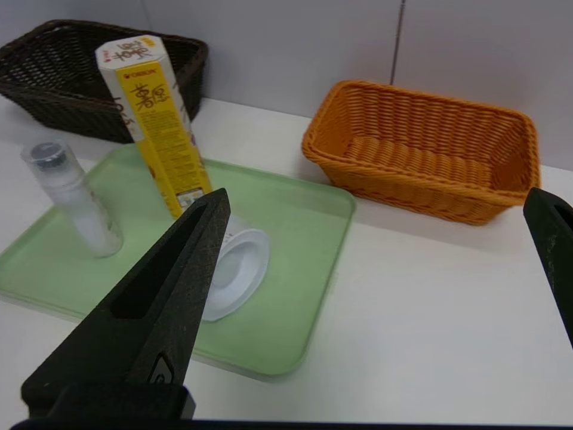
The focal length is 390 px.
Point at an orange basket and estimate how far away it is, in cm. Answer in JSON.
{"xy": [410, 191], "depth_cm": 48.9}
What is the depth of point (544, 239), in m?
0.11
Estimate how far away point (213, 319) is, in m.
0.41
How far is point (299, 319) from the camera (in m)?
0.42
